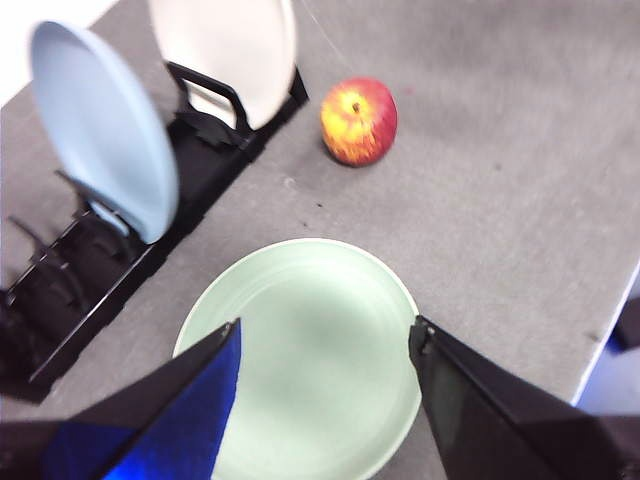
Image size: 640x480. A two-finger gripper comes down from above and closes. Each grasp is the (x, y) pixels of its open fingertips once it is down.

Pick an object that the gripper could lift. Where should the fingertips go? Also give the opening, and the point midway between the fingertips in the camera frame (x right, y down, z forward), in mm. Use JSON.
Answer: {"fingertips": [[313, 140], [408, 111]], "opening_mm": 90, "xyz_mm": [30, -106, 419]}

